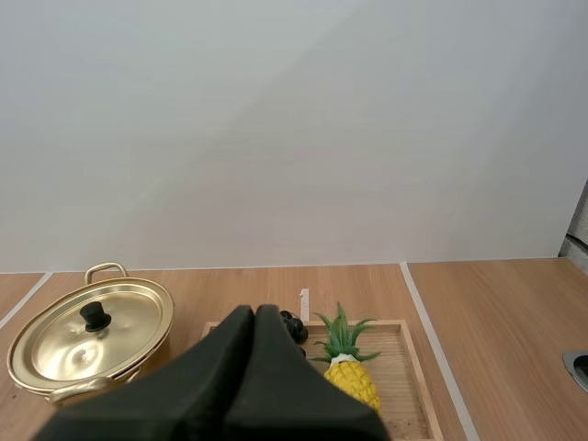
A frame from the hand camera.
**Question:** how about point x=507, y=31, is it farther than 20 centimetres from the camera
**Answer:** yes

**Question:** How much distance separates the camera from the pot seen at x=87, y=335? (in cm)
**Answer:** 39.0 centimetres

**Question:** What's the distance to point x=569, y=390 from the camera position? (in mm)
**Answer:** 385 millimetres

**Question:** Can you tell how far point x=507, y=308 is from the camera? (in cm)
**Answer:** 49.4 centimetres

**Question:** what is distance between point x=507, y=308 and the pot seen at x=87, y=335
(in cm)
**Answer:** 53.6 centimetres

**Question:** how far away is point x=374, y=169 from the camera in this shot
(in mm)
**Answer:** 515 millimetres

